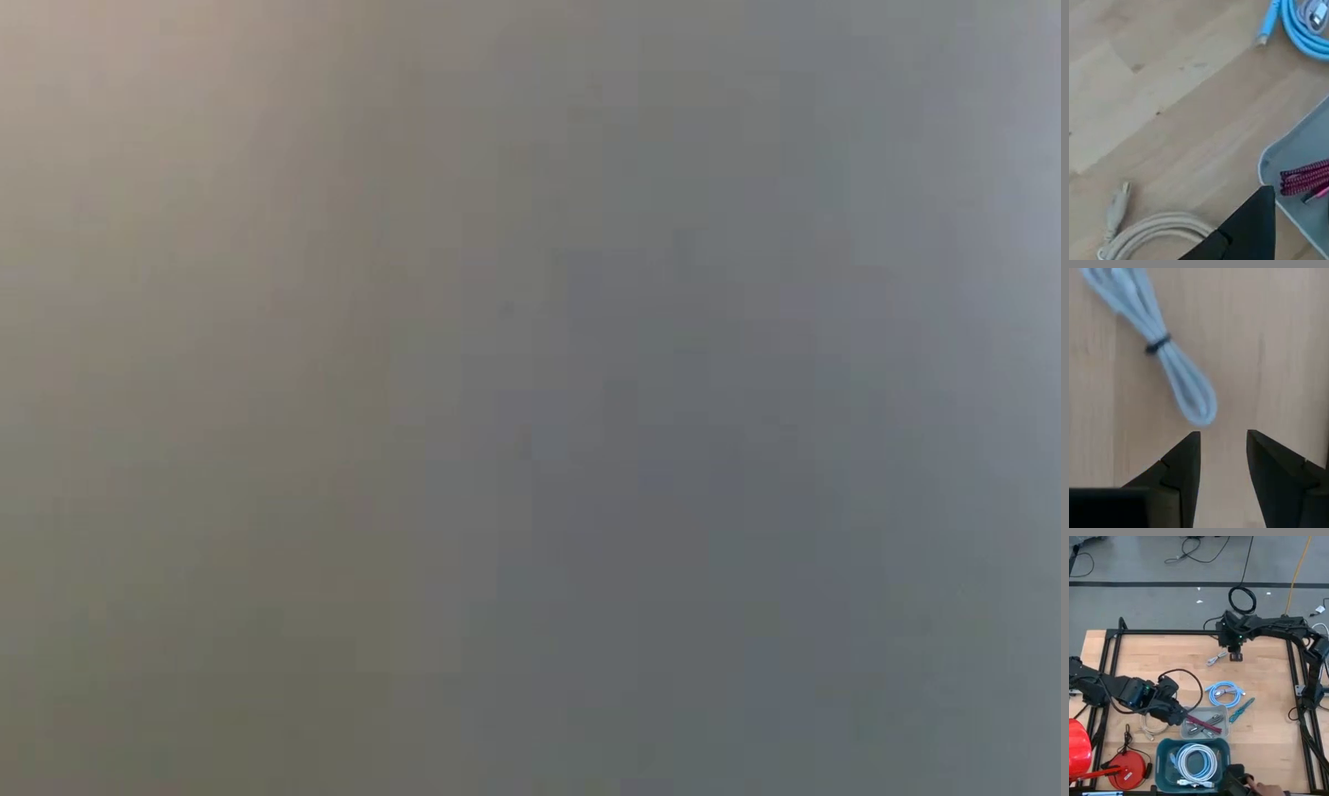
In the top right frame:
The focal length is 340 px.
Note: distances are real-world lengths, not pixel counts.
> Determine the distance from the spot at pixel x=1225, y=226 to the spot at pixel x=1145, y=222. Use a full sentence.
The 3D distance between the spot at pixel x=1225, y=226 and the spot at pixel x=1145, y=222 comes to 25.8 cm.
> Estimate the distance that separates the spot at pixel x=1137, y=64 and the spot at pixel x=1203, y=25. Use a full sentence.
The straight-line distance between the spot at pixel x=1137, y=64 and the spot at pixel x=1203, y=25 is 7.8 cm.
> So how far away from us is the spot at pixel x=1145, y=222 in this picture? Use a full sentence.
The distance between the lens and the spot at pixel x=1145, y=222 is 32.1 cm.
